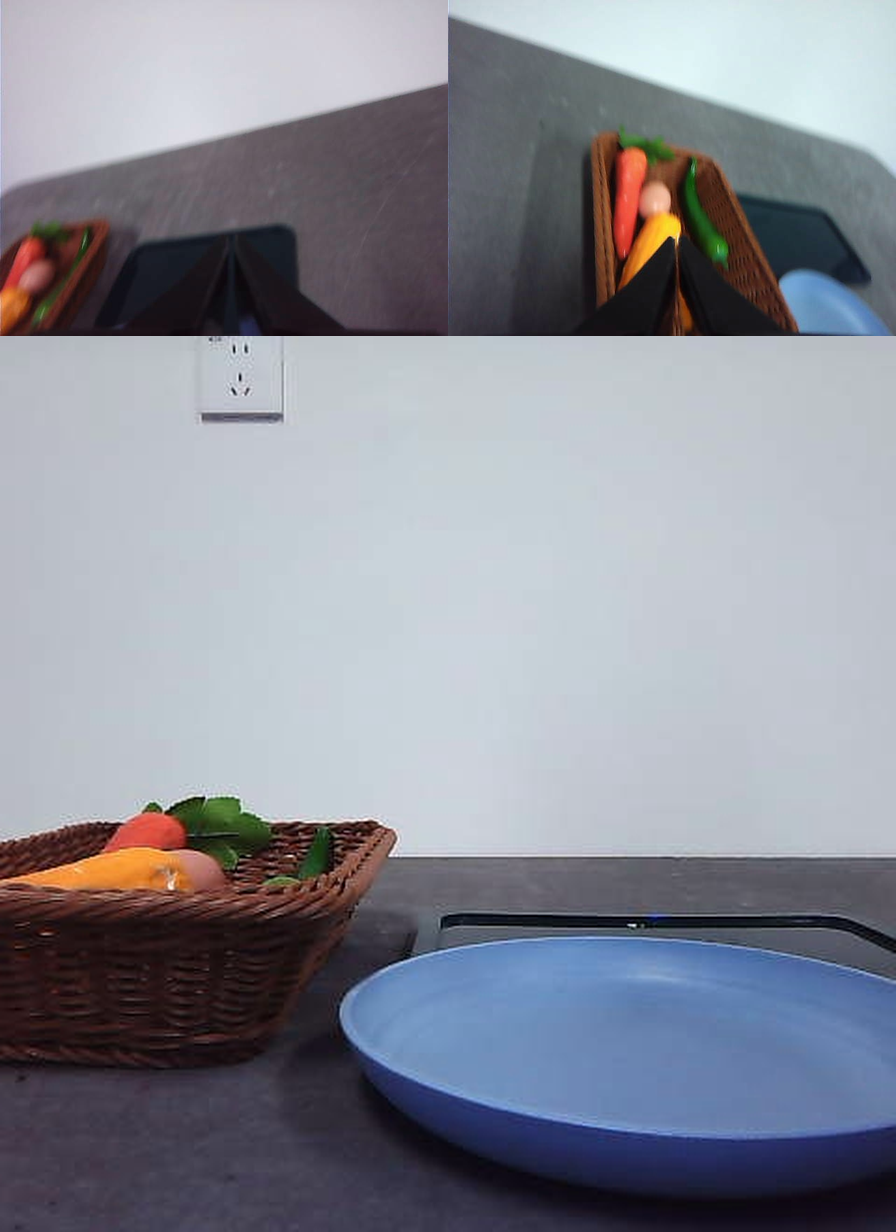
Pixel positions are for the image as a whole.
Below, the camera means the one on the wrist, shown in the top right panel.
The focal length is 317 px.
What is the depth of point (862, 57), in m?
0.841
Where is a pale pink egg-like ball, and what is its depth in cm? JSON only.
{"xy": [655, 199], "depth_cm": 39.3}
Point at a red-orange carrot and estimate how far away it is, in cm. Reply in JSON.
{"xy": [628, 199], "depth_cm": 37.6}
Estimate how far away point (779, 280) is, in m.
0.448
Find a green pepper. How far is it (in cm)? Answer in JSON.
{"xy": [702, 223], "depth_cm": 41.6}
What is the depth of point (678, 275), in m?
0.114
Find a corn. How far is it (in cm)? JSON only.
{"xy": [650, 240], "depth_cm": 33.2}
